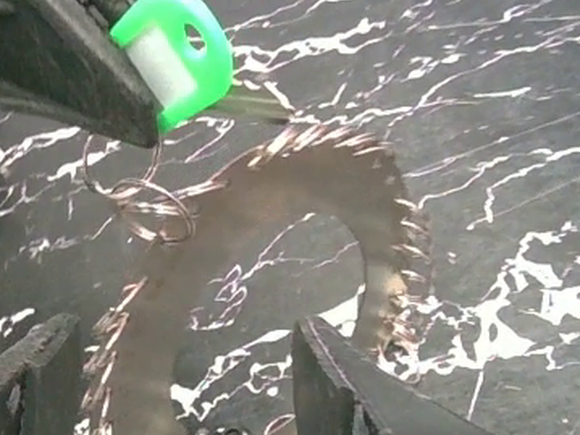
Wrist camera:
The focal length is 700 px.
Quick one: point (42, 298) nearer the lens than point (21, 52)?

No

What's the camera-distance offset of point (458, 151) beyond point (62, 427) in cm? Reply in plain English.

I'd say 24.6 cm.

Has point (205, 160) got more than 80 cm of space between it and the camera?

No

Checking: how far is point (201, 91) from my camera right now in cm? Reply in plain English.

About 12.5 cm.

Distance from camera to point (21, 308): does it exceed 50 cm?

No

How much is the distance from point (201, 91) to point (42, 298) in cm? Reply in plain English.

Just about 25.6 cm.

